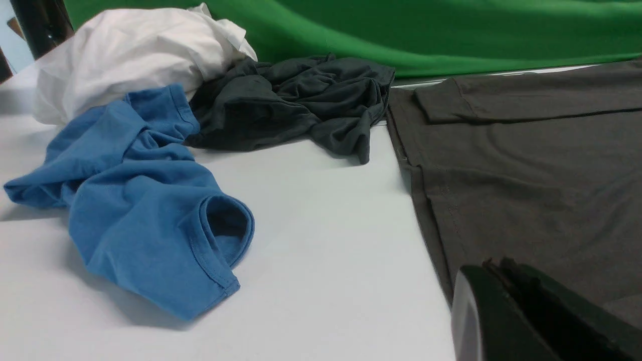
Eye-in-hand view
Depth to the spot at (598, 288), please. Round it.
About 12 inches from the camera.
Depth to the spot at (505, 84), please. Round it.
About 24 inches from the camera.
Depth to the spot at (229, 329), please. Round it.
About 12 inches from the camera.
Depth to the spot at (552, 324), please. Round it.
About 4 inches from the camera.
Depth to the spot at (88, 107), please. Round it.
About 18 inches from the camera.
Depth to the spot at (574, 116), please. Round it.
About 21 inches from the camera.
